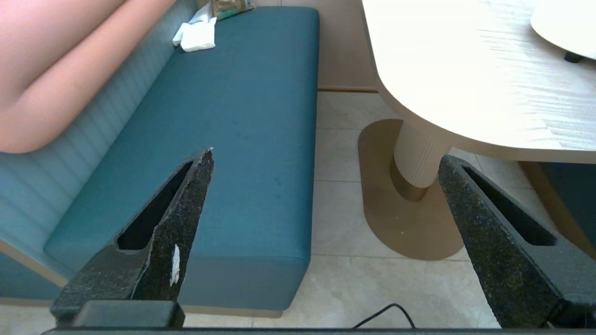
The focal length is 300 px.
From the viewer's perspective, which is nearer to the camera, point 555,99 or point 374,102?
point 555,99

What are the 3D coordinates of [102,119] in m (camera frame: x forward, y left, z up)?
(0.772, 0.505, 0.135)

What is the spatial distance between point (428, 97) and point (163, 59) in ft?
3.152

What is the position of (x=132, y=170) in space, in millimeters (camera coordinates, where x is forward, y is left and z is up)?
(709, 392, 2)

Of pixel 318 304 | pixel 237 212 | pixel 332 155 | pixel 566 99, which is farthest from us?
pixel 332 155

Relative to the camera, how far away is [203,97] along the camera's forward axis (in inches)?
34.76

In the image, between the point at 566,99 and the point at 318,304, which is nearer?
the point at 566,99

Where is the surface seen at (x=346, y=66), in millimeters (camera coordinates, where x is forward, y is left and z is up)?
(1442, -226, 505)

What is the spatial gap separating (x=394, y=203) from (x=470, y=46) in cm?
66.2

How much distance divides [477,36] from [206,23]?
3.461 ft

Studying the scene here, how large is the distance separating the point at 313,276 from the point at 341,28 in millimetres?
1036

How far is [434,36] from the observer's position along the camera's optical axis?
1.662 ft

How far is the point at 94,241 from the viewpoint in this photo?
0.599 m

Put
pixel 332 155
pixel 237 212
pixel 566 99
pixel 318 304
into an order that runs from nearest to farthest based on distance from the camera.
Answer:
pixel 566 99 → pixel 237 212 → pixel 318 304 → pixel 332 155

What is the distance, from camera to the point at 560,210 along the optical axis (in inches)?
39.42

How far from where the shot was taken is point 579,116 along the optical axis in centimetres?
36.5

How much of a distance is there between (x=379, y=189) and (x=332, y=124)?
39.3 centimetres

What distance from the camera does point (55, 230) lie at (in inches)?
25.23

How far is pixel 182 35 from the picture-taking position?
1.148 m

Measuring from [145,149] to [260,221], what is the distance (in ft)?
1.251

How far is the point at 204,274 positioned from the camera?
2.071 ft

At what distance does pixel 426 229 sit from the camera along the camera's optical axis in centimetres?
99.4
